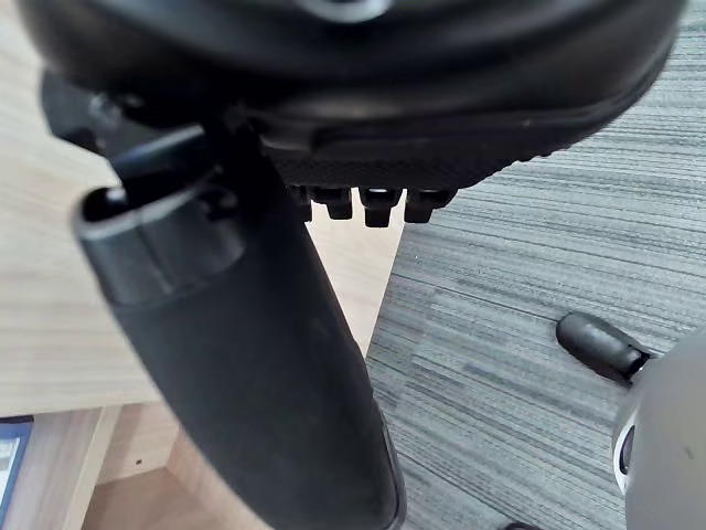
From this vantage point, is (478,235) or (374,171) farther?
(478,235)

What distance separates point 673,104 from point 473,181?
69.0 cm

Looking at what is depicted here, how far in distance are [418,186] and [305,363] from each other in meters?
0.047

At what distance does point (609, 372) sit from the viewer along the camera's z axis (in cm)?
49.1

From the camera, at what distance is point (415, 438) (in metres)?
0.616

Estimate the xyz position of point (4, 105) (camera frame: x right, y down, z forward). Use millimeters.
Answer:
(-203, -92, 186)

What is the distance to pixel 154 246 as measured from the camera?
1.73 inches

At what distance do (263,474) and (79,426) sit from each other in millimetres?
376

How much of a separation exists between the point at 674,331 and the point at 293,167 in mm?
629

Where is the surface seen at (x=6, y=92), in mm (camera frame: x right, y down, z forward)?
(-202, -99, 185)

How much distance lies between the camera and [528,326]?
0.564 m

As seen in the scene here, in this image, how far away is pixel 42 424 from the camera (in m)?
0.356

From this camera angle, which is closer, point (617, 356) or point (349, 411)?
point (349, 411)

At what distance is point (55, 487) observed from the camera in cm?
32.3

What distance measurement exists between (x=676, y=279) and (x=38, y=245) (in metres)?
0.724

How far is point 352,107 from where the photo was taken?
4.8 centimetres

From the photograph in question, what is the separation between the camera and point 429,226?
68.5 cm

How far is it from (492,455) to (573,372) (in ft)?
0.619

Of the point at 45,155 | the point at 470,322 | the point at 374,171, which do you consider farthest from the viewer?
the point at 470,322

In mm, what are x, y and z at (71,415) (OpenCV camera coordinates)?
(-288, 150, 330)

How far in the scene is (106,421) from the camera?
1.039 ft

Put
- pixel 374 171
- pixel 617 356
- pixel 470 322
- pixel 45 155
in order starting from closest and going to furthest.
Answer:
pixel 374 171 → pixel 45 155 → pixel 617 356 → pixel 470 322

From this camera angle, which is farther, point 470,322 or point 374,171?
point 470,322
